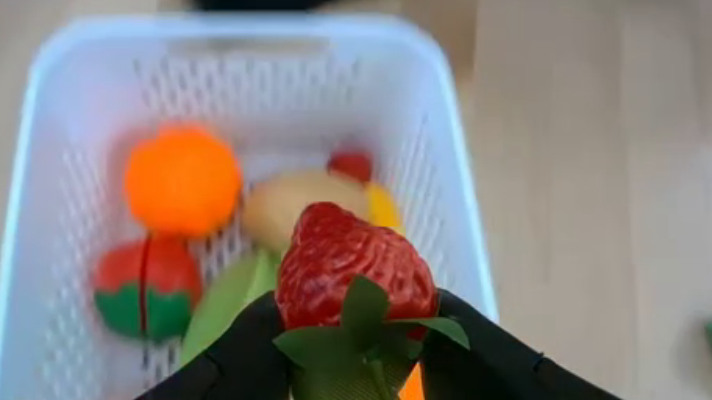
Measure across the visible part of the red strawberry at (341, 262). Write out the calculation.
Real size ≈ 2.5 cm
Edge pixels: (280, 268), (417, 255)
Size in the image = sqrt((417 - 280)^2 + (268 - 255)^2) = 138 px
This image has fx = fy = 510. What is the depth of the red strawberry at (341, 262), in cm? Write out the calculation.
Distance from the camera = focal length * real size / size in the image = 510 * 2.5 / 138 = 9.2 cm
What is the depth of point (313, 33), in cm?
19.2
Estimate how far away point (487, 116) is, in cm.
28.7
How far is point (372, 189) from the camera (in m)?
0.237
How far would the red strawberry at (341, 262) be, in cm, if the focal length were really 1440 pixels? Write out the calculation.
Distance from the camera = focal length * real size / size in the image = 1440 * 2.5 / 138 = 26.1 cm
